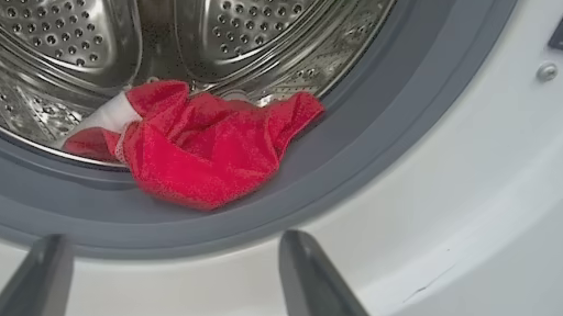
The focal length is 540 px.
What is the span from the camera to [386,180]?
305mm

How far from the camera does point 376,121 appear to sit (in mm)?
282

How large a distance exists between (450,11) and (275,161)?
11.3 cm

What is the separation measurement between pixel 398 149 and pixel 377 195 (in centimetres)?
3.1

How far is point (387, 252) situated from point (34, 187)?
0.692 feet

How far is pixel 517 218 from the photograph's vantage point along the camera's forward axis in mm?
316

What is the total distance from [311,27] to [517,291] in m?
0.371

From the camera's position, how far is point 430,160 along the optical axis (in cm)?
30.2

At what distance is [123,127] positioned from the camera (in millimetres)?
327

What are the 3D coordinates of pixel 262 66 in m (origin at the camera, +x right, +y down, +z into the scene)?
(-0.024, -0.102, 0.628)

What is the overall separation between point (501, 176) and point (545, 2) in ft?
0.302

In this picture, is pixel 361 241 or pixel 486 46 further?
pixel 361 241

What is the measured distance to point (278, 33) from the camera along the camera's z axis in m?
0.622

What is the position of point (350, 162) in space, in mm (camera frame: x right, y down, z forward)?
(34, 4, 289)

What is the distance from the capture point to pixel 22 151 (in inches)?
12.90

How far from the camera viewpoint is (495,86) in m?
0.284

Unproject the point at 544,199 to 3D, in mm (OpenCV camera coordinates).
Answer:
(135, 23, 311)

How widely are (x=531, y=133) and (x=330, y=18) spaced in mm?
349

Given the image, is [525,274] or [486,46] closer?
[486,46]

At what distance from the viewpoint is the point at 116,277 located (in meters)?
0.303
